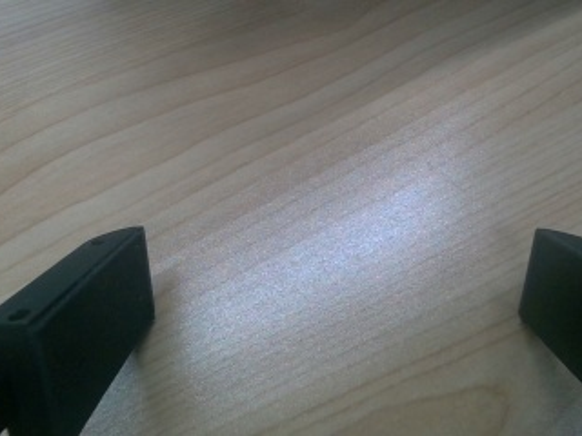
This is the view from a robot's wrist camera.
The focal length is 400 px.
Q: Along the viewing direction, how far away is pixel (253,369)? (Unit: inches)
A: Approx. 4.5 inches.
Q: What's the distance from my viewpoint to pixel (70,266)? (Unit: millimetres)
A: Approx. 76 millimetres.
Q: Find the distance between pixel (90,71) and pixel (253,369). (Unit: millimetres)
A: Approx. 146 millimetres.
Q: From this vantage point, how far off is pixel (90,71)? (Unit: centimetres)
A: Approx. 17.5 centimetres.
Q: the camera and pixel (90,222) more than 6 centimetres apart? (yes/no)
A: Yes.
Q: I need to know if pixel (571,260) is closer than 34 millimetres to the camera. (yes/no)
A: No.
